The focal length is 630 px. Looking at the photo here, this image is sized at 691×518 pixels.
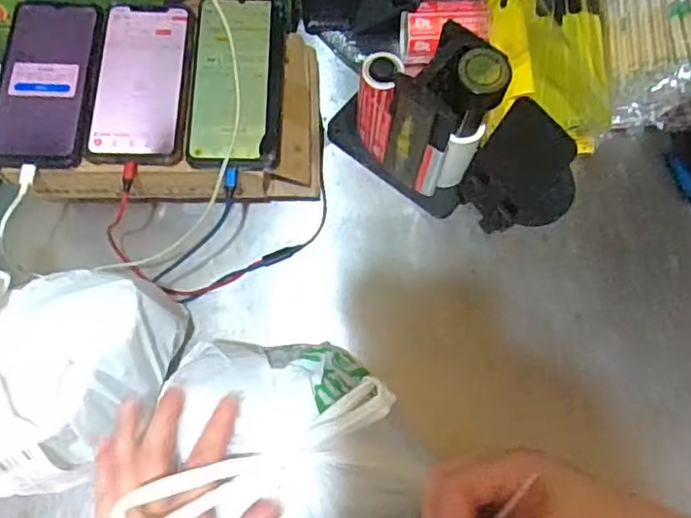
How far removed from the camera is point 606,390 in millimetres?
574

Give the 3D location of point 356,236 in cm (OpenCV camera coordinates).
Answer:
(1.1, -2.2, 61.1)

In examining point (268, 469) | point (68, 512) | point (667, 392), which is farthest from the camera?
point (667, 392)

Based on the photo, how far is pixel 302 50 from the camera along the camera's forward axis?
59.4 centimetres

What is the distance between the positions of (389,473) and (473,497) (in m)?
0.108

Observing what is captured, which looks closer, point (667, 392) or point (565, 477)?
point (565, 477)

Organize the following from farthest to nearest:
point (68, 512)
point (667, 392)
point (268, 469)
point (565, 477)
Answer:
1. point (667, 392)
2. point (68, 512)
3. point (268, 469)
4. point (565, 477)

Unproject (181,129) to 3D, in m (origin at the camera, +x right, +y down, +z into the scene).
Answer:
(-0.136, -0.108, 0.524)

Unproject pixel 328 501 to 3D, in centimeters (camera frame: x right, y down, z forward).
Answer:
(-1.1, 15.8, 41.2)

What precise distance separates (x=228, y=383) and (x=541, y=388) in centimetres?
28.9

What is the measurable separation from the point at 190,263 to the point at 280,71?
0.631 ft

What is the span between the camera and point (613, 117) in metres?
0.637

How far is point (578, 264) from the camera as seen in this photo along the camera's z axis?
610 mm

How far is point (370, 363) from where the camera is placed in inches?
22.63

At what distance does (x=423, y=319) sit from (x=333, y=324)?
8.4 centimetres

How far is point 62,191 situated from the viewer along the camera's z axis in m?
0.552

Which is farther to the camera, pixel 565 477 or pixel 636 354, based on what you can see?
pixel 636 354

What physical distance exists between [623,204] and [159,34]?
0.473m

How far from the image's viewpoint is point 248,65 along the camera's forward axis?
1.779ft

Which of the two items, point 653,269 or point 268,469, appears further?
point 653,269

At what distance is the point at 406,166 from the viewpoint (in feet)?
1.868

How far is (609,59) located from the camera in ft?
2.117

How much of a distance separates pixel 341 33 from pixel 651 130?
0.336 metres
